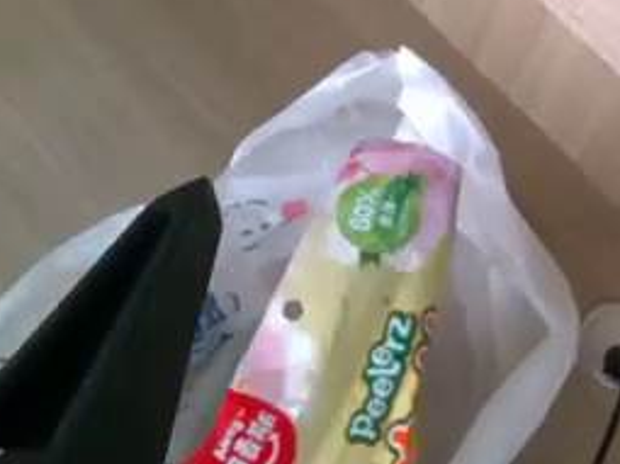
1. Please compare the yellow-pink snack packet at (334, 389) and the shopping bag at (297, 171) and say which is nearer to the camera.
The yellow-pink snack packet.
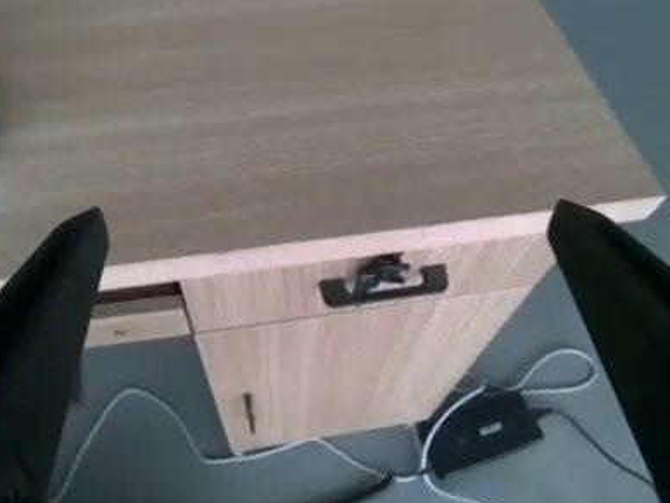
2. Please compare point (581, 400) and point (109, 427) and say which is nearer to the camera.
Point (109, 427).
